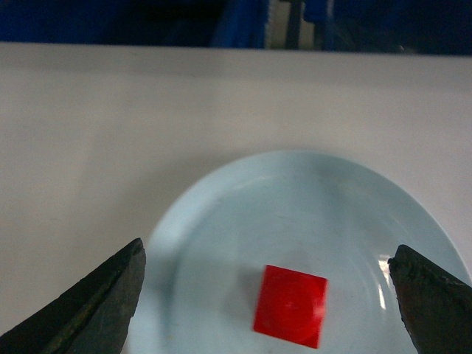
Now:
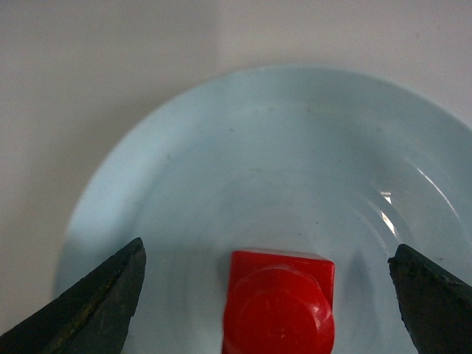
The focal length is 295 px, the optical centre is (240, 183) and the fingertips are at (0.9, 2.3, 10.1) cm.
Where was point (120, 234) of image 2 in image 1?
[178, 250]
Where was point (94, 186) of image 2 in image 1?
[169, 213]
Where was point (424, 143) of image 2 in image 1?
[398, 215]
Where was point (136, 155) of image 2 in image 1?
[199, 196]
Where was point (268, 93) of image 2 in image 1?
[294, 166]
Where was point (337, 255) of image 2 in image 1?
[331, 283]
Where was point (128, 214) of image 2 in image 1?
[186, 236]
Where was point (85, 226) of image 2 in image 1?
[157, 241]
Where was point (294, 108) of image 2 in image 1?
[311, 178]
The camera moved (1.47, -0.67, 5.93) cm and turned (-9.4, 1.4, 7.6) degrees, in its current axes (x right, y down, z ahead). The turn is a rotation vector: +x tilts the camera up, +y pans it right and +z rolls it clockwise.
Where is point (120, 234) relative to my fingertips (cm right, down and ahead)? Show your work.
In image 1: (178, 250)
Lens distortion: small
Corrected for the turn = (178, 250) rotated by (9.4, -1.4, -7.6) degrees = (178, 209)
Shift in x = 178 - 120 = 58 px
Pixels from centre = 178 - 240 = -62 px
Depth = (focal length · move right - pixels from centre · move ahead) / shift = (295 · 1.47 - (-62) · 5.93) / 58 = (433.65 - (-367.66)) / 58 = 801.31 / 58 = 13.8 cm
Right of the camera = (x - centre x) · depth / focal length = (120 - 240) · 13.8 / 295 = -5.6 cm
Down from the camera = (y - centre y) · depth / focal length = (234 - 183) · 13.8 / 295 = 2.4 cm
From the fingertips = (right, down, depth) - fingertips = (-5.6, 2.4, 13.8) - (0.9, 2.3, 10.1) = (-6.5, 0.1, 3.7) cm
Would closing now pinch that exact spot? no
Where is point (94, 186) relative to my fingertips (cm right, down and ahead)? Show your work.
In image 1: (169, 213)
Lens distortion: small
Corrected for the turn = (169, 213) rotated by (9.4, -1.4, -7.6) degrees = (163, 174)
Shift in x = 163 - 94 = 69 px
Pixels from centre = 163 - 240 = -77 px
Depth = (focal length · move right - pixels from centre · move ahead) / shift = (295 · 1.47 - (-77) · 5.93) / 69 = (433.65 - (-456.61)) / 69 = 890.26 / 69 = 12.9 cm
Right of the camera = (x - centre x) · depth / focal length = (94 - 240) · 12.9 / 295 = -6.4 cm
Down from the camera = (y - centre y) · depth / focal length = (186 - 183) · 12.9 / 295 = 0.1 cm
From the fingertips = (right, down, depth) - fingertips = (-6.4, 0.1, 12.9) - (0.9, 2.3, 10.1) = (-7.3, -2.2, 2.8) cm
Would closing now pinch that exact spot? no
